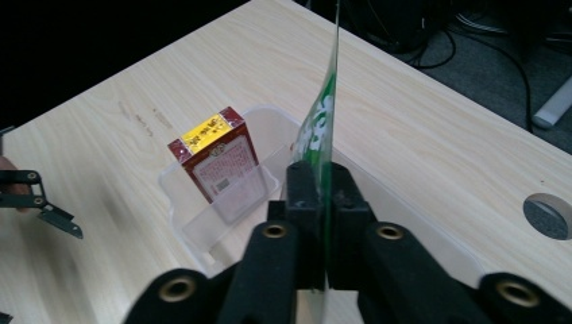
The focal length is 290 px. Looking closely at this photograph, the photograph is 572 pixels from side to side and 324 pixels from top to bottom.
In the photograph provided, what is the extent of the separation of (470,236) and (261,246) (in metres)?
0.297

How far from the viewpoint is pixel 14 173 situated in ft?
0.805

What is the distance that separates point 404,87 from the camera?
0.400 meters

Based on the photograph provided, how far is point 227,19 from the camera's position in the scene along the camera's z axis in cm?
52.8

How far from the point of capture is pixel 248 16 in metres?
0.526

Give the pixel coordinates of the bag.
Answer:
(325,112)

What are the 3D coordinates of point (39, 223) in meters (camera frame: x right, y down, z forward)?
(-0.289, 0.072, 0.342)

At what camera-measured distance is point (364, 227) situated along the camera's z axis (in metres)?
0.073

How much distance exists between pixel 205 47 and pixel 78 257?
354 millimetres

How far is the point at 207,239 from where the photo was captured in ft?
0.953

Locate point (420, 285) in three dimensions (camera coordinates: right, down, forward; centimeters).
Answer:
(2.4, 2.2, 5.2)

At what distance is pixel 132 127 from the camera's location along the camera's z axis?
0.408 meters

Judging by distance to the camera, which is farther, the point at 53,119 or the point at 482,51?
the point at 482,51

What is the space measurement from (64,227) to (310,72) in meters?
0.349

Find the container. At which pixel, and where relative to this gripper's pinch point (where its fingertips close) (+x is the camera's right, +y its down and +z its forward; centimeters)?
(196,228), offset (-9.0, 5.4, 15.5)

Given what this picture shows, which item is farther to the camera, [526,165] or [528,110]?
[528,110]

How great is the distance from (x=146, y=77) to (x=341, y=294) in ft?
1.379

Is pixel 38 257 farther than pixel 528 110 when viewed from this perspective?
No

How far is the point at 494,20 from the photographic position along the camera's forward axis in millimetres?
1405
